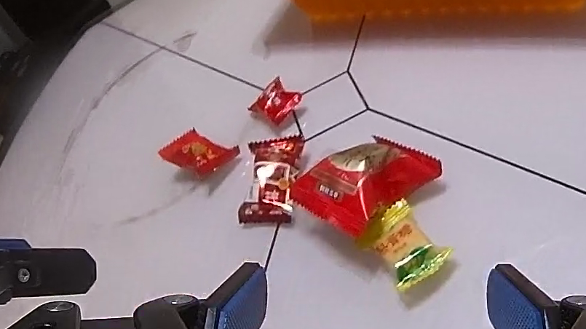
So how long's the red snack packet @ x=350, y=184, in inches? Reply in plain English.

The actual length of the red snack packet @ x=350, y=184 is close to 2.3 inches.

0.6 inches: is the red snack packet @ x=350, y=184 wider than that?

Yes

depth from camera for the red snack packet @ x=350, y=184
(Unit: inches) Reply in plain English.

The z-distance from the camera to the red snack packet @ x=350, y=184 is 10.3 inches.

